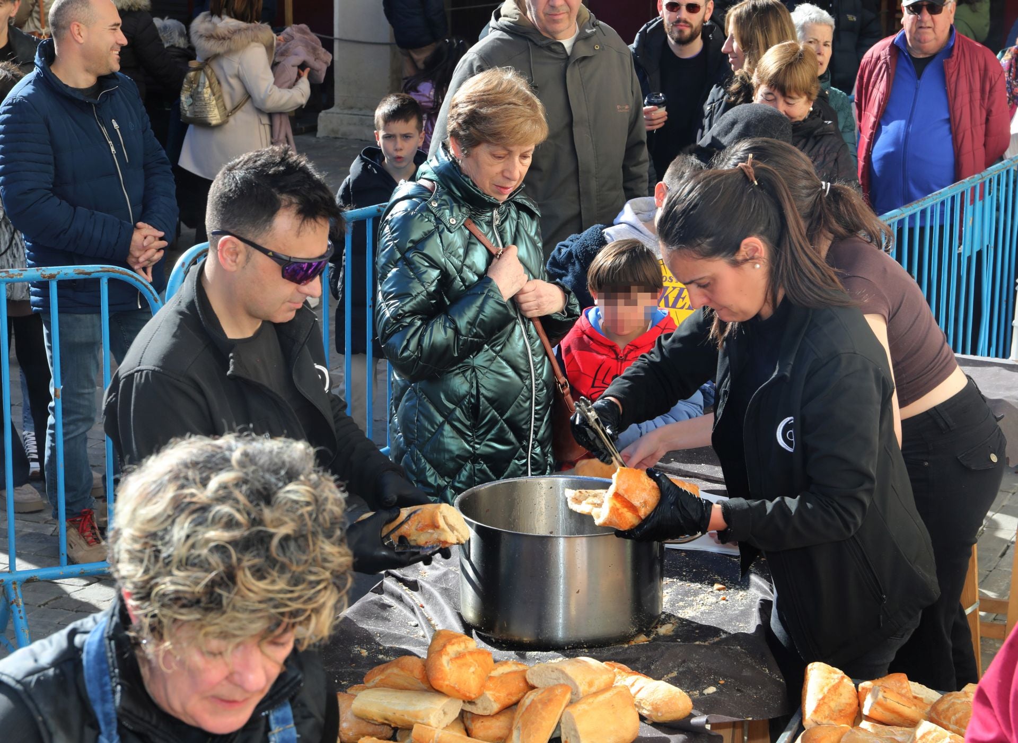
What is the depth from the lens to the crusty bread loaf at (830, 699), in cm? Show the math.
Opposite edges: (822, 662), (822, 725)
Actual size across the line of sight ≈ 12.8 cm
Size in the image = 725 - 662 = 63 px
Focal length ≈ 1090 px
Distance = focal length * actual size / size in the image = 1090 * 12.8 / 63 = 221.5 cm
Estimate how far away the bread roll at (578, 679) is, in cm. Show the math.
Opposite edges: (530, 685), (614, 671)
Actual size across the line of sight ≈ 17.2 cm
Size in the image = sqrt((614 - 530)^2 + (685 - 671)^2) = 85 px
Distance = focal length * actual size / size in the image = 1090 * 17.2 / 85 = 220.6 cm
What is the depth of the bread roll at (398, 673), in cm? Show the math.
Opposite edges: (363, 680), (428, 680)
Actual size across the line of sight ≈ 13.7 cm
Size in the image = 428 - 363 = 65 px
Distance = focal length * actual size / size in the image = 1090 * 13.7 / 65 = 229.7 cm
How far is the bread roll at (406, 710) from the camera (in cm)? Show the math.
Opposite edges: (351, 704), (459, 712)
Actual size across the line of sight ≈ 21.3 cm
Size in the image = sqrt((459 - 351)^2 + (712 - 704)^2) = 108 px
Distance = focal length * actual size / size in the image = 1090 * 21.3 / 108 = 215.0 cm
